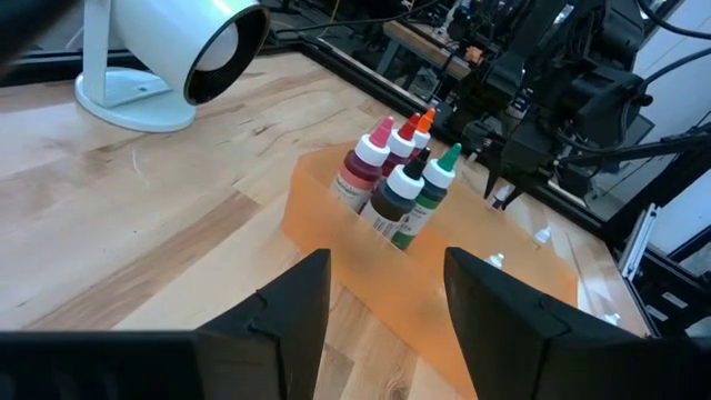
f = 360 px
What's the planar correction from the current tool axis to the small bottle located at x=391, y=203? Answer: 1.7 centimeters to the right and 4.8 centimeters down
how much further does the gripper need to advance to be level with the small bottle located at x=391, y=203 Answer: ~18.8 centimeters
